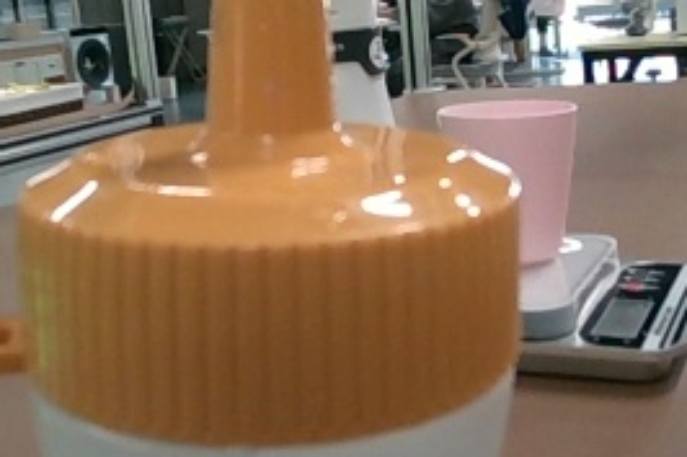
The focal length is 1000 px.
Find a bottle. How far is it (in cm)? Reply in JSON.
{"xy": [262, 336], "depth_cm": 7.5}
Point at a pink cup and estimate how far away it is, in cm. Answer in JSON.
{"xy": [528, 135], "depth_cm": 51.5}
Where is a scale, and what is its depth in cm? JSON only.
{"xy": [603, 316], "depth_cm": 50.1}
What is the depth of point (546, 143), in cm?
52.0
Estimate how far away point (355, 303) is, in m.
0.076
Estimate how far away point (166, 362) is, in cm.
7.6
